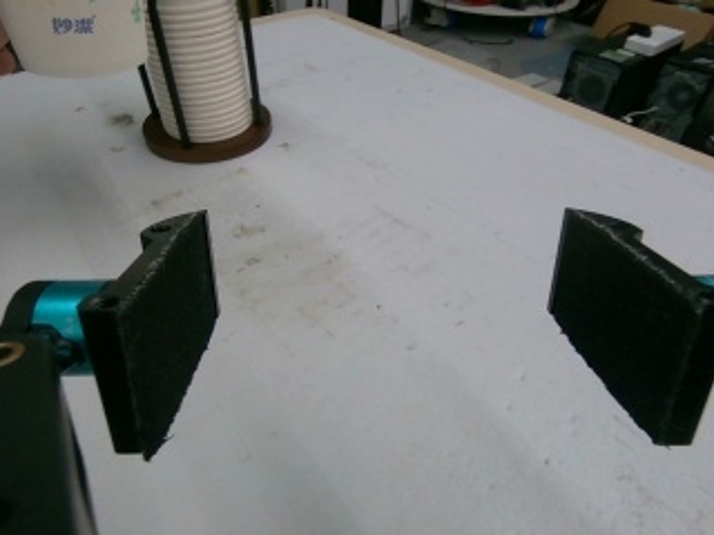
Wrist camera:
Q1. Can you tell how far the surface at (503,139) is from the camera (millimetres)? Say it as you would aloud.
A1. four hundred twenty-two millimetres

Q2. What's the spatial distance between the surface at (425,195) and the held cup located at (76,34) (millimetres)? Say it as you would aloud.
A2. two hundred thirty-five millimetres

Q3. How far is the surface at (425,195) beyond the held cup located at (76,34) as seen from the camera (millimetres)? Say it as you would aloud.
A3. one hundred sixty-seven millimetres

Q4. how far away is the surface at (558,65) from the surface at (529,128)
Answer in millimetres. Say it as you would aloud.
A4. two thousand four hundred ninety-eight millimetres

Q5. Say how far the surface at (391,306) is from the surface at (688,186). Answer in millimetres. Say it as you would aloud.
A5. two hundred sixty-seven millimetres

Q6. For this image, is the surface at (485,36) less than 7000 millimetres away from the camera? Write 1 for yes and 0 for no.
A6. 1

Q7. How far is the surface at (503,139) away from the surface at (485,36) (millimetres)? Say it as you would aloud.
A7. two thousand eight hundred seventy-eight millimetres

